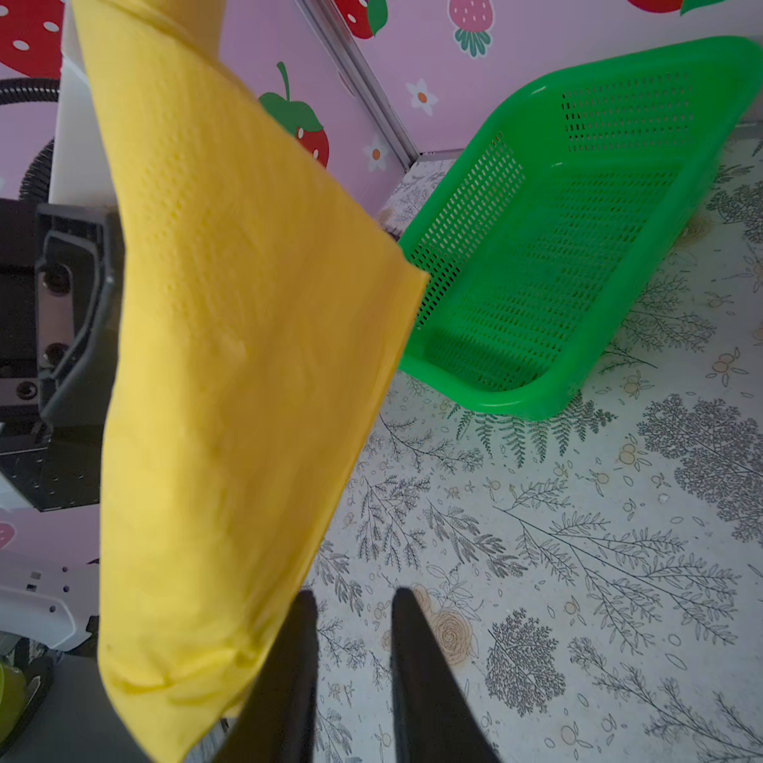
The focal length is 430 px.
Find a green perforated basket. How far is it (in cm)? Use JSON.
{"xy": [544, 231], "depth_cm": 50.7}
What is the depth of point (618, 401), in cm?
36.7
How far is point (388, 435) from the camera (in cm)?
50.7
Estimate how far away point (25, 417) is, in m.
0.148
